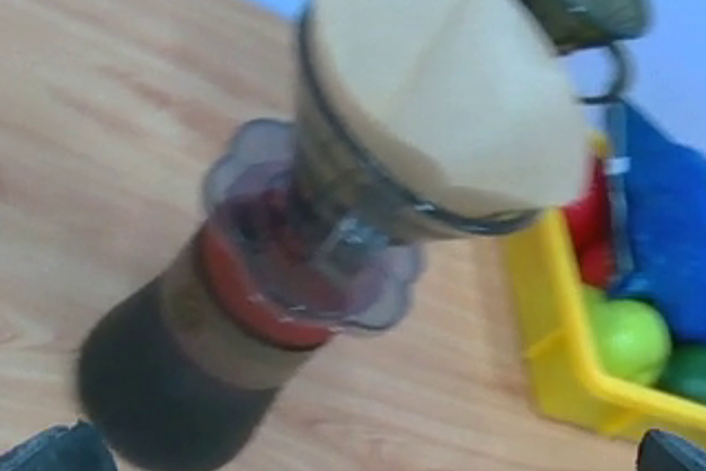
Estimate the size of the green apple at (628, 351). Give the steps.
Actual size ≈ 5.0 cm
Endpoints: (628, 301), (628, 381)
Size in pixels = 381 − 301 = 80 px
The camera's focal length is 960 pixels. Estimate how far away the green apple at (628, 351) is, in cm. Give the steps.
Depth = focal length × actual size ÷ size in pixels = 960 × 5.0 ÷ 80 = 60.0 cm
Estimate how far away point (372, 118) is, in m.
0.277
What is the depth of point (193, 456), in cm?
42.5
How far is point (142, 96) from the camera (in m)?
0.554
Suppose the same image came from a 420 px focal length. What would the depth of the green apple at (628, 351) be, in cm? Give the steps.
Depth = focal length × actual size ÷ size in pixels = 420 × 5.0 ÷ 80 = 26.2 cm
